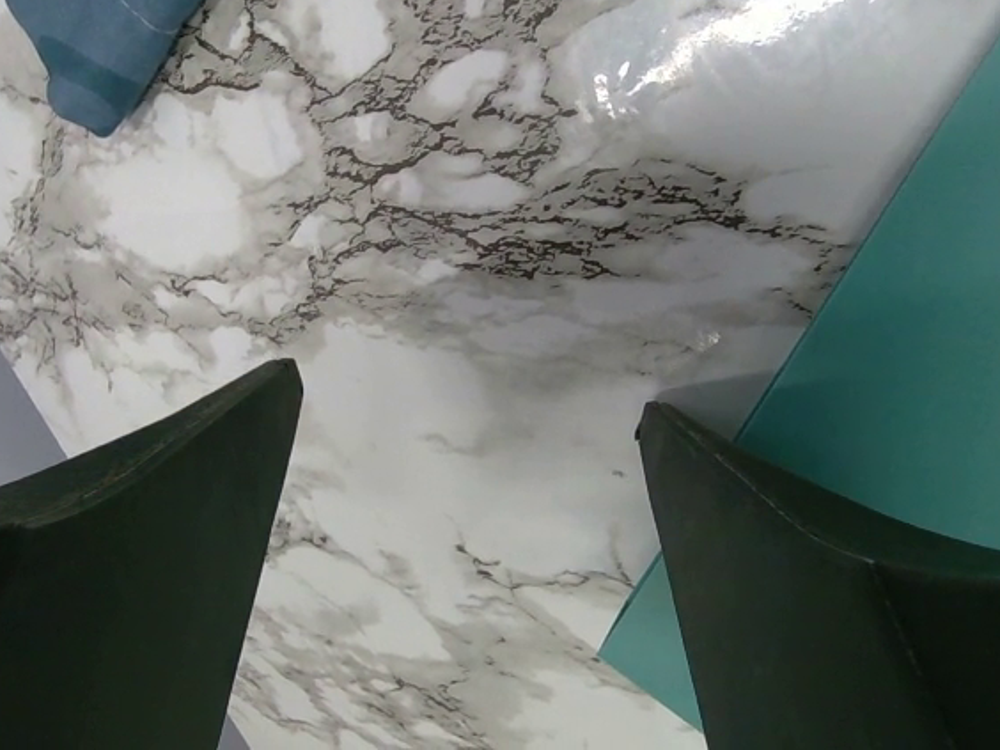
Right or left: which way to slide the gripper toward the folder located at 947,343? Going by the photo, right.
